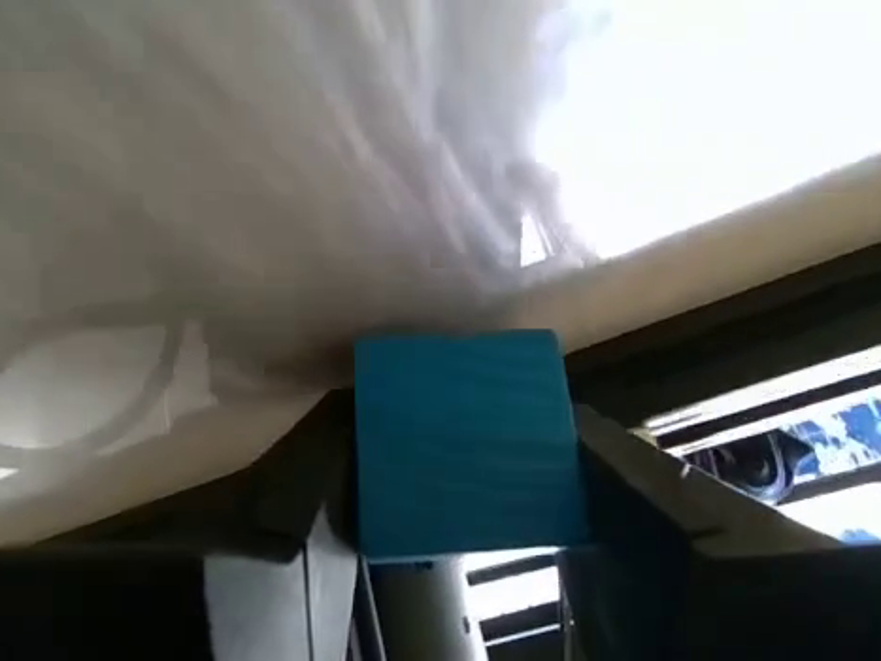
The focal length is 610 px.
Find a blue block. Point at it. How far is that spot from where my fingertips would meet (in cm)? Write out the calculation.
Where the fingertips would meet: at (442, 425), depth ≈ 10.9 cm
Blue block: at (466, 435), depth ≈ 8.2 cm
Forward = object depth - fingertip depth = 8.2 - 10.9 = -2.7 cm
Right of the fingertips ≈ 0.1 cm
Down from the fingertips ≈ -0.3 cm
Total distance = sqrt(forward^2 + right^2 + down^2) = sqrt((-2.7)^2 + 0.1^2 + (-0.3)^2) = 2.7 cm
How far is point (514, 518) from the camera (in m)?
0.078
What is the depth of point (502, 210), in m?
0.064
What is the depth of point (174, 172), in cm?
5.0
